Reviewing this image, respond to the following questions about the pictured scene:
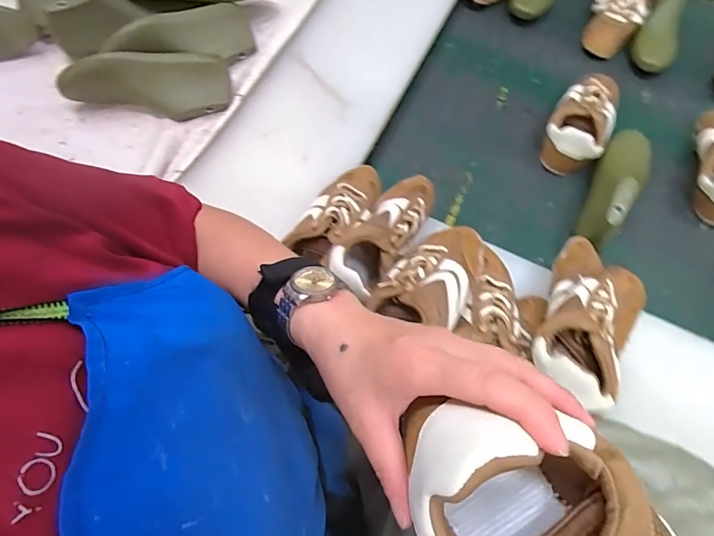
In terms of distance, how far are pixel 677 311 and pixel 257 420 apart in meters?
0.709

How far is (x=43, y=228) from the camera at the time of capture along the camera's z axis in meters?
0.203

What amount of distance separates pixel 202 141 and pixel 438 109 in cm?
43.0

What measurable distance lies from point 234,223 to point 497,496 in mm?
268

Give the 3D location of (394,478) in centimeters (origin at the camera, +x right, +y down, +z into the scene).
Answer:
(1.9, 10.5, 20.9)

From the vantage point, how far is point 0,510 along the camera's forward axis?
14.0 centimetres

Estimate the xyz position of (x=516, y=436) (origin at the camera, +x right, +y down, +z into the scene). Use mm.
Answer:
(66, 70, 174)

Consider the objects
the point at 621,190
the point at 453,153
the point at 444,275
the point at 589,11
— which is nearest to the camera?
the point at 444,275

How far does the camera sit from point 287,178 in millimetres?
694

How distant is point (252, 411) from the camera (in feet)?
0.816

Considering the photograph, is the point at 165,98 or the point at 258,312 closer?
the point at 258,312

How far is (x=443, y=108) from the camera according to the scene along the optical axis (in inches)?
31.28

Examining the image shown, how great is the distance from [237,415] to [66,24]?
2.560ft

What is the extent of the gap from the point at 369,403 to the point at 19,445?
5.69 inches

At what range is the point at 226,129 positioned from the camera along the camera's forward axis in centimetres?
67.6

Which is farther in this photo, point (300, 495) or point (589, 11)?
point (589, 11)

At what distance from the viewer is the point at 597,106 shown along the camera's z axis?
2.461ft

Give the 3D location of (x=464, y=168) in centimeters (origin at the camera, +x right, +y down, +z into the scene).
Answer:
(19.3, -17.8, 75.4)

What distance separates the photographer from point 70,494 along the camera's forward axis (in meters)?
0.159

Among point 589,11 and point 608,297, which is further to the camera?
point 589,11

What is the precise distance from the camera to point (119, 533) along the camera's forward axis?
167mm

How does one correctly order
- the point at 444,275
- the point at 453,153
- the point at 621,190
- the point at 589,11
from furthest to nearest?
the point at 589,11 → the point at 453,153 → the point at 621,190 → the point at 444,275

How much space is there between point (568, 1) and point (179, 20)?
2.652 feet
